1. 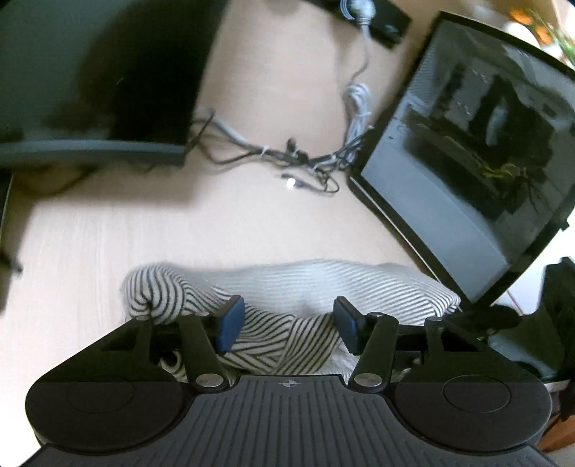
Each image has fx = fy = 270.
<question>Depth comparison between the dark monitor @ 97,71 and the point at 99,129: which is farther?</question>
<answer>The point at 99,129.</answer>
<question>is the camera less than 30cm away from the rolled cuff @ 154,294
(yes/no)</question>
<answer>Yes.</answer>
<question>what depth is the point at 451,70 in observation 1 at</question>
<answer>30.9cm.</answer>
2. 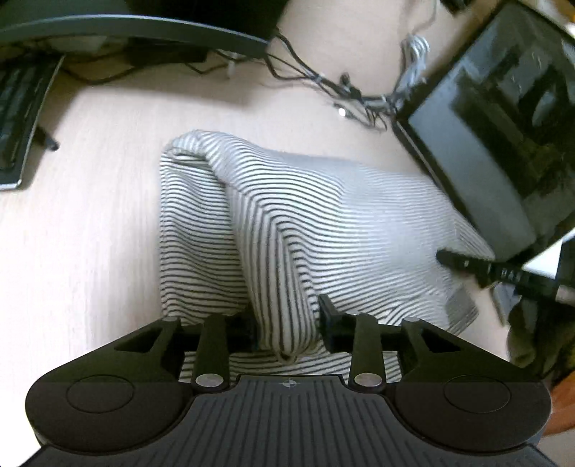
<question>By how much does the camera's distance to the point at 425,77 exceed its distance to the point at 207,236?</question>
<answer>26.3cm.</answer>
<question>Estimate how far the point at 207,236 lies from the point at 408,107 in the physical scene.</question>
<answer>47.7cm.</answer>
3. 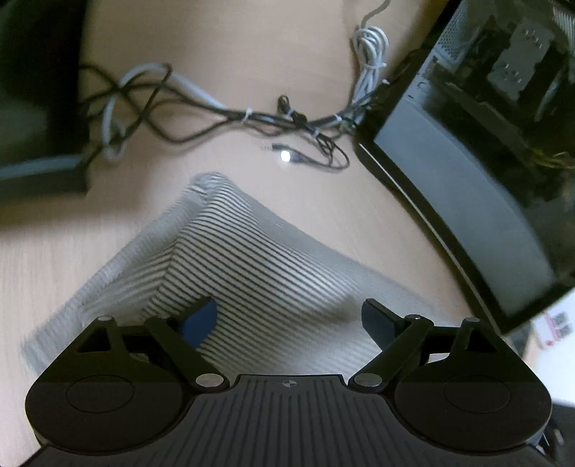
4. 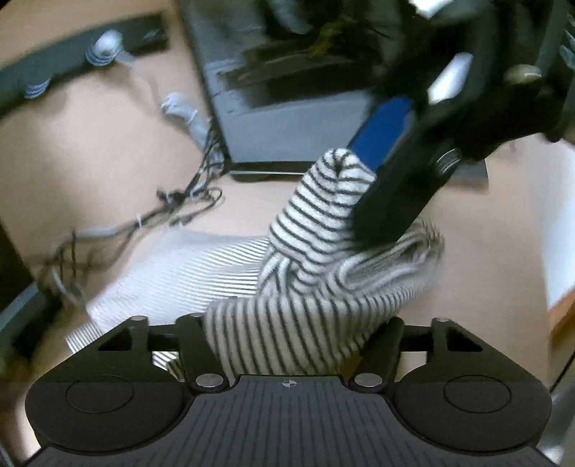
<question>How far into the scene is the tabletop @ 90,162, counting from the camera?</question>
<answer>33.2cm.</answer>
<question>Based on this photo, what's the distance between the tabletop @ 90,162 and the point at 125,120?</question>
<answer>9.3cm.</answer>
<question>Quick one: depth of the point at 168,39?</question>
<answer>36.9cm.</answer>
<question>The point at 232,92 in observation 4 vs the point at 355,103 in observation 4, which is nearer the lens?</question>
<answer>The point at 355,103 in observation 4.</answer>
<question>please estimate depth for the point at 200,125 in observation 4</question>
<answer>45.7cm.</answer>
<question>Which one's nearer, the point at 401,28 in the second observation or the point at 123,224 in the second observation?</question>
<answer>The point at 123,224 in the second observation.</answer>
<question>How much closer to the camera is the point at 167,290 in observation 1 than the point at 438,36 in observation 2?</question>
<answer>21.6cm.</answer>
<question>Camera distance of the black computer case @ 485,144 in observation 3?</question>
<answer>24.4cm.</answer>
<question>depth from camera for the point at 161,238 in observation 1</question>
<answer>26.3cm.</answer>
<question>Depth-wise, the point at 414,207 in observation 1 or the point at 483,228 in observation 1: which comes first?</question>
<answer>The point at 483,228 in observation 1.</answer>
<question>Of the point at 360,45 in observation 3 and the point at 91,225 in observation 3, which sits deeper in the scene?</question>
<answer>The point at 360,45 in observation 3.</answer>
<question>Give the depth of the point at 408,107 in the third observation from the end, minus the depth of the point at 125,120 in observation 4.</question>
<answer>7.7cm.</answer>
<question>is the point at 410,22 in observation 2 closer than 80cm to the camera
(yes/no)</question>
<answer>Yes.</answer>
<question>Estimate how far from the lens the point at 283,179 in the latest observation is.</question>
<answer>44.9cm.</answer>
